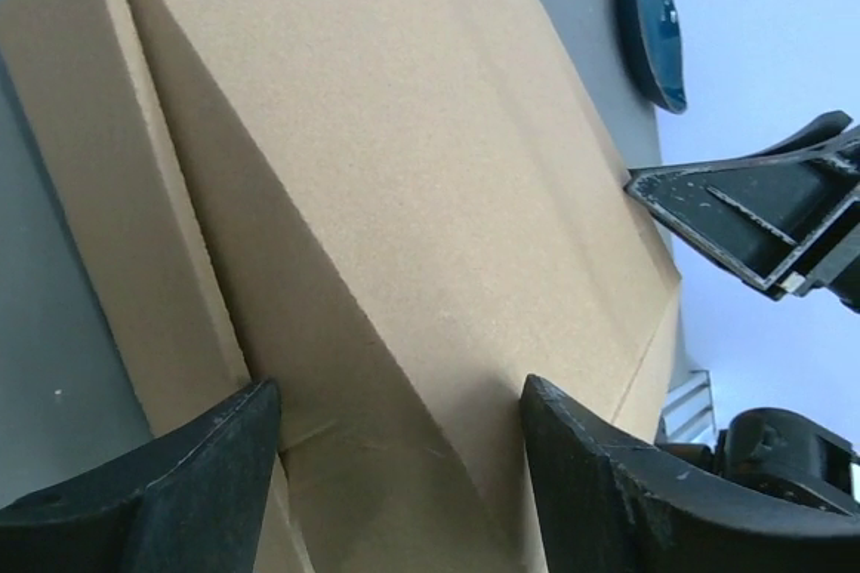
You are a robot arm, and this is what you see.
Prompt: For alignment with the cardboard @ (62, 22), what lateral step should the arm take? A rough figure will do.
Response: left by 8 centimeters

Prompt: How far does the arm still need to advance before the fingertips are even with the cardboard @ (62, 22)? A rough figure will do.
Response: ~6 centimeters

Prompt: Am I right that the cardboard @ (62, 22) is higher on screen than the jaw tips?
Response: yes

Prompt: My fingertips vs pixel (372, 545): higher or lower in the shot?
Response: higher

